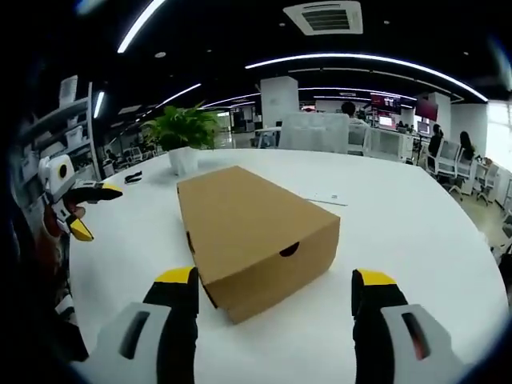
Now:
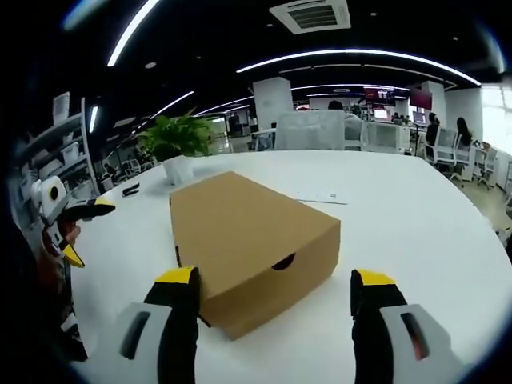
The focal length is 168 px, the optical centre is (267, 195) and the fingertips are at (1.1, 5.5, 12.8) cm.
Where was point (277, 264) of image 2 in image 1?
[283, 251]
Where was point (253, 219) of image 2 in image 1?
[259, 211]
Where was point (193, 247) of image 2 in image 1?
[200, 235]
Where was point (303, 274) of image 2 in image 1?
[302, 265]
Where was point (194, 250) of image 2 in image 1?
[202, 237]
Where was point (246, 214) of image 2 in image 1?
[252, 207]
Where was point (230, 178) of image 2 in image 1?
[236, 173]
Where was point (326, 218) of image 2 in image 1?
[327, 215]
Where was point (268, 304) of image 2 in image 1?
[269, 291]
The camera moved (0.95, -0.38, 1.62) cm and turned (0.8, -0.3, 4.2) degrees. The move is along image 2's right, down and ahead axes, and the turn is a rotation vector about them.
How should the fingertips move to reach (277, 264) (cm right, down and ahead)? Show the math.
Same point in image 1: (283, 251)
Lens distortion: too large to triangulate
Depth by eye ≈ 12.6 cm
Right of the camera ≈ 0.9 cm
Down from the camera ≈ 5.5 cm
Offset = (right, down, depth) − fingertips = (0.9, 5.5, 12.6) − (1.1, 5.5, 12.8) = (-0.2, 0.0, -0.2) cm
Between the fingers? yes
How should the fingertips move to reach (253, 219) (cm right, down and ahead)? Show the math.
Same point in image 1: (259, 211)
Lens distortion: small
Without the rotation = (259, 211) rotated by (-0.8, 0.3, -4.2) degrees = (261, 214)
Parallax in x = 261 − 253 = 8 px, too small to triangulate
Depth by eye ≈ 18.7 cm
Right of the camera = (x − centre x) × depth ÷ focal length = (253 − 267) × 18.7 ÷ 168 = -1.6 cm
Down from the camera = (y − centre y) × depth ÷ focal length = (219 − 195) × 18.7 ÷ 168 = 2.7 cm
Offset = (right, down, depth) − fingertips = (-1.6, 2.7, 18.7) − (1.1, 5.5, 12.8) = (-2.7, -2.8, 5.9) cm
Between the fingers? no
